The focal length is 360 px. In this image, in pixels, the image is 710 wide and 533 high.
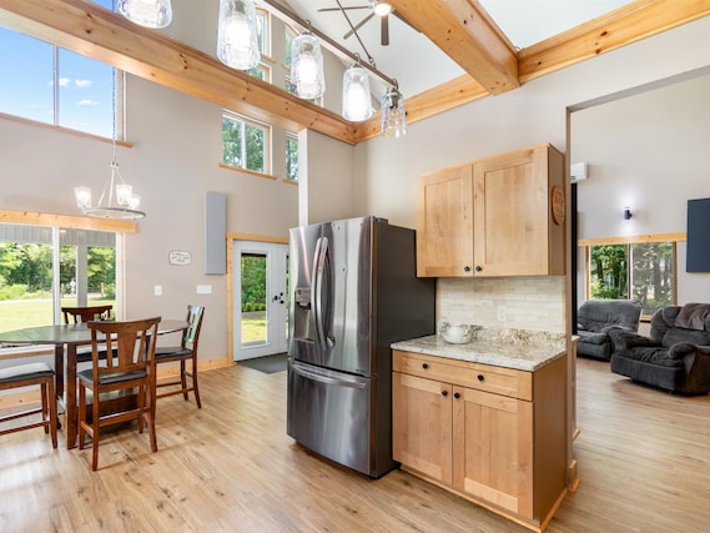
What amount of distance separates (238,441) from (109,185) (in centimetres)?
343

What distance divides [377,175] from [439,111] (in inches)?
30.7

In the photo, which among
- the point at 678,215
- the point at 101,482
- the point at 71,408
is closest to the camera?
the point at 101,482

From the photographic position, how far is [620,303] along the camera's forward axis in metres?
6.35

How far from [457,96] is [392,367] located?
81.5 inches

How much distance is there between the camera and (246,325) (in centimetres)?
584

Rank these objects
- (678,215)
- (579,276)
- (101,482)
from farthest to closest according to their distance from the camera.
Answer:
1. (579,276)
2. (678,215)
3. (101,482)

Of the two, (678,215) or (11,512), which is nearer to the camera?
(11,512)

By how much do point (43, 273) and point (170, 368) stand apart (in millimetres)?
1831

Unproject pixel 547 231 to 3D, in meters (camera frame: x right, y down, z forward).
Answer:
(1.09, -0.20, 2.08)

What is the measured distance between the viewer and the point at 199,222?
5.12m

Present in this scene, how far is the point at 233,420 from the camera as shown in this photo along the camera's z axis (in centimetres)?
344

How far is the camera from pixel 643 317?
22.2ft

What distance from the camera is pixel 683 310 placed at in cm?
521

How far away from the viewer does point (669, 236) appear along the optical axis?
642 cm

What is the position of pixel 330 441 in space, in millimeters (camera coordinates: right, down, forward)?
(-180, 1237, 2559)

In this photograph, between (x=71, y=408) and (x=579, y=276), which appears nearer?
(x=71, y=408)

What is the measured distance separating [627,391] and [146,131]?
678 cm

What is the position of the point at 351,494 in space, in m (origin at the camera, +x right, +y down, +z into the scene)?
(-0.03, 1.43, 2.27)

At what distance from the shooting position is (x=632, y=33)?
2029mm

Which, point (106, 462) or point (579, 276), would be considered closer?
point (106, 462)

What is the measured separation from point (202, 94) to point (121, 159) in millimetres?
2598

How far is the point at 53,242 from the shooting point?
4.00 metres
